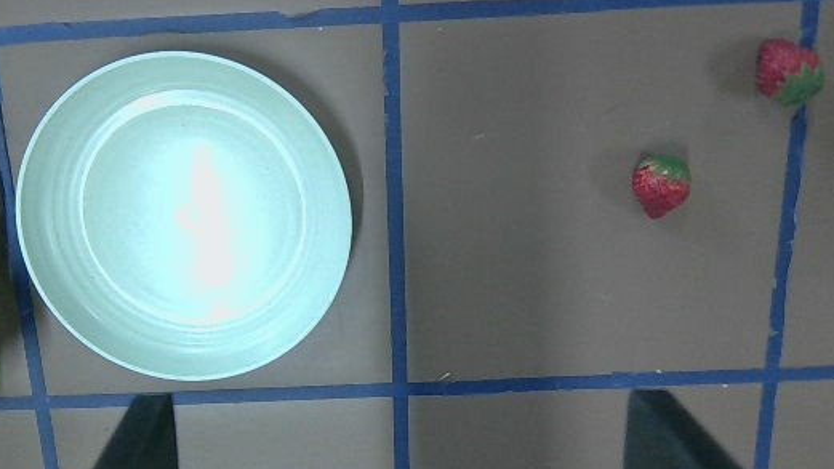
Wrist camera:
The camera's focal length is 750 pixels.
Operator: How far off is the pale mint-green plate at (184,205) from whoever took this picture, in cm?
Robot: 45.3 cm.
Operator: How big is the sideways gap from the hand to the pale mint-green plate at (184,205), and which way, in cm?
Robot: 11.5 cm left.
